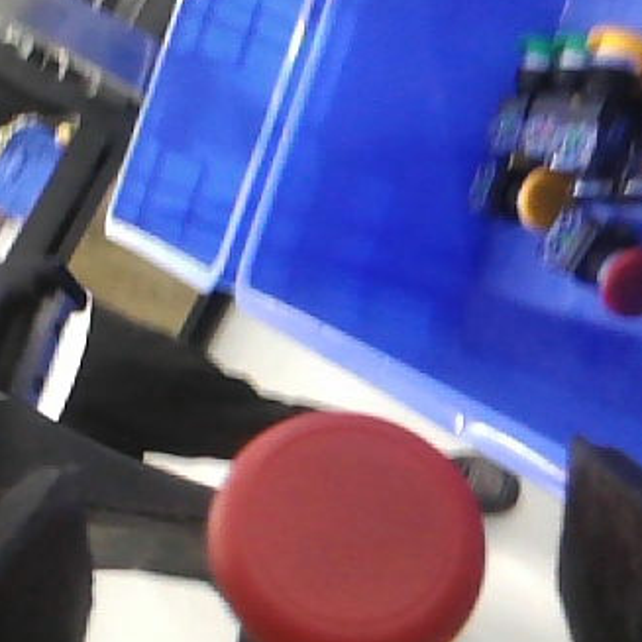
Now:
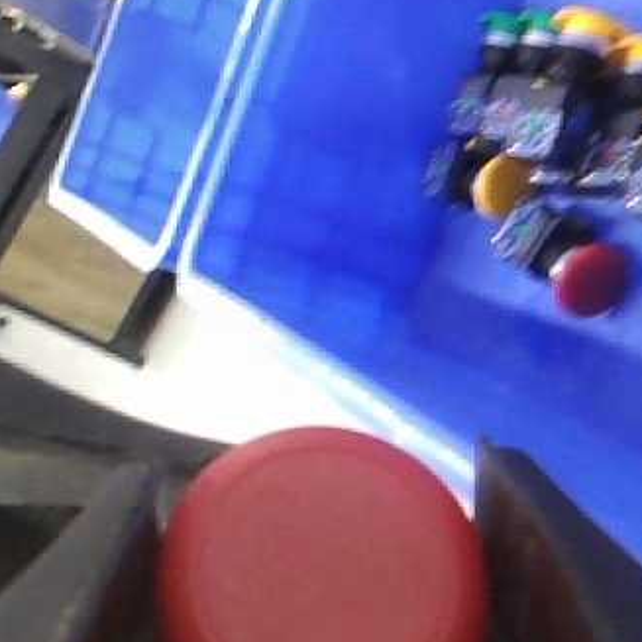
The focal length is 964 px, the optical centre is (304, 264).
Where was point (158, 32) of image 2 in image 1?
[202, 70]
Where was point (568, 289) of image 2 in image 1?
[613, 292]
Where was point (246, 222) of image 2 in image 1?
[297, 242]
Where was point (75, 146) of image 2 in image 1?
[126, 178]
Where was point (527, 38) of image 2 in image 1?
[562, 62]
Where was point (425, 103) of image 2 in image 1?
[466, 125]
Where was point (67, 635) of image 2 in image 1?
on the gripper
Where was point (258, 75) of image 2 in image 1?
[307, 104]
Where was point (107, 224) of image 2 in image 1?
[163, 253]
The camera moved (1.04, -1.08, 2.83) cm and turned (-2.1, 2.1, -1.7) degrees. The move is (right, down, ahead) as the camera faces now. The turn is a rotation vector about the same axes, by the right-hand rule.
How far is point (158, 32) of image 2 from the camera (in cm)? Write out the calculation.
In image 1: (202, 70)
Lens distortion: small
Without the rotation = (202, 70) rotated by (2.1, -2.1, 1.7) degrees = (172, 28)
Disparity in x = 172 − 158 = 14 px
Pixels from centre = 172 − 304 = -132 px
Depth = (focal length × move right − pixels from centre × move ahead) ÷ disparity = (964 × 1.04 − (-132) × 2.83) ÷ 14 = (1002.56 − (-373.56)) ÷ 14 = 1376.12 ÷ 14 = 98.3 cm
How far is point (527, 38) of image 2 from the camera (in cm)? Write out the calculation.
In image 1: (562, 62)
Lens distortion: small
Without the rotation = (562, 62) rotated by (2.1, -2.1, 1.7) degrees = (533, 34)
Disparity in x = 533 − 527 = 6 px, too small to triangulate
Depth ≈ 56.3 cm
